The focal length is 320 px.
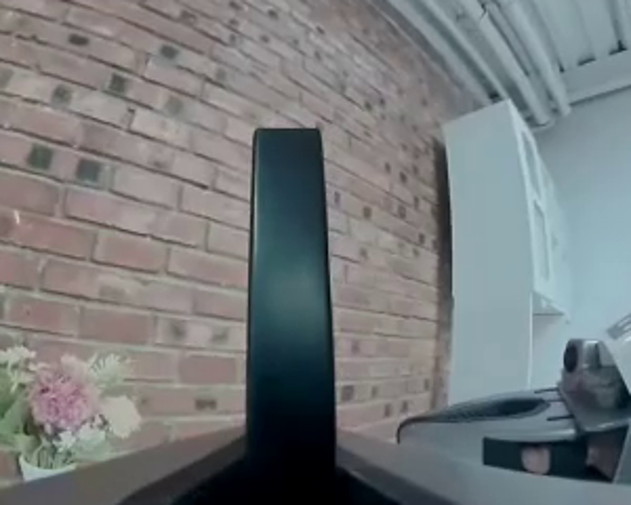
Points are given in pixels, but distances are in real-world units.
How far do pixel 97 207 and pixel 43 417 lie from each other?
0.352m

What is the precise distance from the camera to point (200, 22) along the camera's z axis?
62.8 centimetres

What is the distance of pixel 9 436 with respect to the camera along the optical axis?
7.87 inches

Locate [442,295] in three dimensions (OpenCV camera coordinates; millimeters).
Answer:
(473, 156, 1149)

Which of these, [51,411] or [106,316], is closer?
[51,411]

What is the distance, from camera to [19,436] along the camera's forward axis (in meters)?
0.205

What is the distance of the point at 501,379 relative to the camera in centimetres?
85.2

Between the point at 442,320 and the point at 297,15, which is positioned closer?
the point at 297,15

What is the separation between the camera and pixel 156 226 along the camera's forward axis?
51.3cm

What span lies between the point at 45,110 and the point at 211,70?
0.355 metres

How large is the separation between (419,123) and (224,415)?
122.8 centimetres

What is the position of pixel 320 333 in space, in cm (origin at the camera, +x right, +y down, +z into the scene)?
(0.2, 2.3, 8.8)

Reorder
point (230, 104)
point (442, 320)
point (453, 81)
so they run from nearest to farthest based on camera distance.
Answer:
point (230, 104) → point (442, 320) → point (453, 81)

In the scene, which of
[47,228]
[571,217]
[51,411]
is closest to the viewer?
[51,411]

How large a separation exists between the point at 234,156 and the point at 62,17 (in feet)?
1.481

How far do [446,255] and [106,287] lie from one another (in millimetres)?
1138

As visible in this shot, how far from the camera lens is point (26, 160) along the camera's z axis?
0.378 metres

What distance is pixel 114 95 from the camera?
48.5cm

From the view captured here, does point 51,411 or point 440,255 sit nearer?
point 51,411

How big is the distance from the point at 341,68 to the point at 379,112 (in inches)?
7.74

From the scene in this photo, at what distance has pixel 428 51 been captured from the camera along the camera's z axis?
1.475 metres

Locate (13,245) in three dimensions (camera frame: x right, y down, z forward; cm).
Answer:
(-44.5, -1.7, 35.5)

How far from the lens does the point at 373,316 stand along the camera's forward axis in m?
0.863
